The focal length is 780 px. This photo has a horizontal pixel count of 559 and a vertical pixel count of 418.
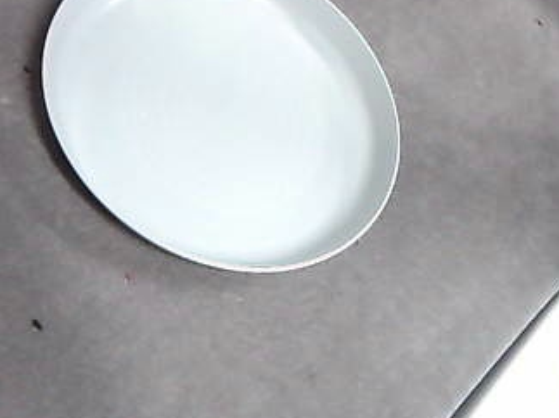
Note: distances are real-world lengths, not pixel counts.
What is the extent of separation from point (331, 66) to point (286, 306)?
0.475 ft

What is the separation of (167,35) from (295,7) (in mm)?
79

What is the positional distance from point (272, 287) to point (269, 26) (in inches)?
5.99

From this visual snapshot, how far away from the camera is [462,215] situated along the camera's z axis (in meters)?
0.444

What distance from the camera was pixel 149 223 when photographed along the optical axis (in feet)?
1.184

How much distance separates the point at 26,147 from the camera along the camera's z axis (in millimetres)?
355

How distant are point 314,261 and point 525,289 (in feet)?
0.457

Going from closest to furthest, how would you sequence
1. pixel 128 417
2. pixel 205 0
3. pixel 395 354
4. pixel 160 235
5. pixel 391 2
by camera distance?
1. pixel 128 417
2. pixel 160 235
3. pixel 395 354
4. pixel 205 0
5. pixel 391 2

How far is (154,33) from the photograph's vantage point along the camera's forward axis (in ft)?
1.323

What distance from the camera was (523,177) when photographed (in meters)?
0.476

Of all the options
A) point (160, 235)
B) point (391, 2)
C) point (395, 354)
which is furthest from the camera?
point (391, 2)

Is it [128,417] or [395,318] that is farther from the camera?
[395,318]

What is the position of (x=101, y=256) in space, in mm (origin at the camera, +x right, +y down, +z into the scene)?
(-79, 21, 350)

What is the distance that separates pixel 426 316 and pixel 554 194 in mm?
135

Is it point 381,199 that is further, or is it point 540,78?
point 540,78

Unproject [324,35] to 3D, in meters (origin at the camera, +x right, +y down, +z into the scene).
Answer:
(0.026, -0.099, 0.442)

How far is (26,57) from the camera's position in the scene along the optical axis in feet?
1.222

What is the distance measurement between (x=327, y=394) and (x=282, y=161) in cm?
11.9

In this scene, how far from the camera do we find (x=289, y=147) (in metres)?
0.411

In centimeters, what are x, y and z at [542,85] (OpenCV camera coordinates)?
(17.4, -8.2, 51.7)

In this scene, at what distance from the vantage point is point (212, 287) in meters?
0.365

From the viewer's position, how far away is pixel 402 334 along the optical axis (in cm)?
39.7

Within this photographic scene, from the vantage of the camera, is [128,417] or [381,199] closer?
[128,417]
